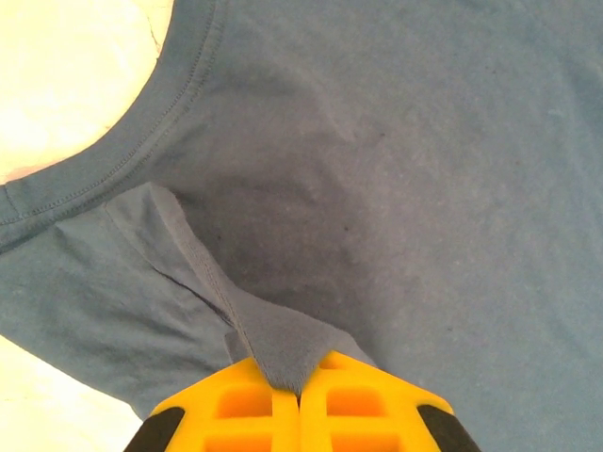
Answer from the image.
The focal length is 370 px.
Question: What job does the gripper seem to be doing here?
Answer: Folding a t-shirt

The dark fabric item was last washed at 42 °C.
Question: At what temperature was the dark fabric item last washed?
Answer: 42 °C

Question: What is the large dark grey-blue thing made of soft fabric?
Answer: A t-shirt

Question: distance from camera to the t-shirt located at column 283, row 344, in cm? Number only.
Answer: 8.3

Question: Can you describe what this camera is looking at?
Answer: A dark grey-blue garment is spread out on a pale, light-coloured surface, with part of it folded over. Bright orange gripper fingers at the bottom of the view are pinching a bit of the fabric.

